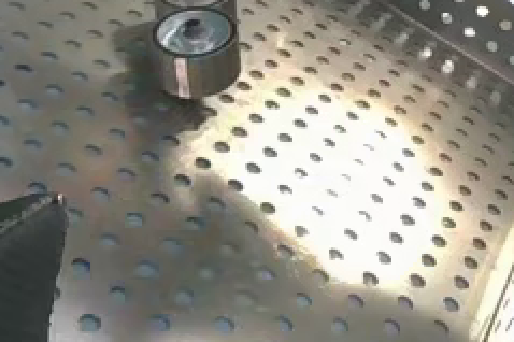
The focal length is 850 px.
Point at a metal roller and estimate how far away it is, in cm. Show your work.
Position in the image: (192, 39)
Endpoints: (196, 9), (196, 97)
Size in pixels = 97 - 9 = 88 px
Real size ≈ 3.5 cm
Depth = focal length * real size / size in pixels = 850 * 3.5 / 88 = 33.8 cm
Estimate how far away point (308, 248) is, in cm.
29.6
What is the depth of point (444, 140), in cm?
38.5
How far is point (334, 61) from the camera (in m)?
0.400
